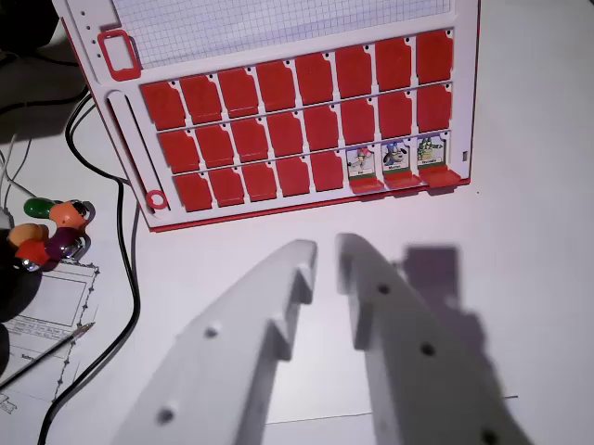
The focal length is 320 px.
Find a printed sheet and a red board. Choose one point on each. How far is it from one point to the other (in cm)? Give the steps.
Printed sheet: pixel (46, 306), depth ≈ 30.7 cm
Red board: pixel (278, 209), depth ≈ 30.8 cm
Difference in the image plane ≈ 24.0 cm
Depth difference = 30.8 − 30.7 = 0.1 cm
Total distance = √(difference in the image plane² + depth difference²) = √(24.0² + 0.1²) = 24.0 cm
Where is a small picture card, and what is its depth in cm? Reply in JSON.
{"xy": [360, 162], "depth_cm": 28.8}
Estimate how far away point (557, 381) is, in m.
0.24
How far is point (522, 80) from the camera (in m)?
0.33
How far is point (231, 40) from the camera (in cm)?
24.5
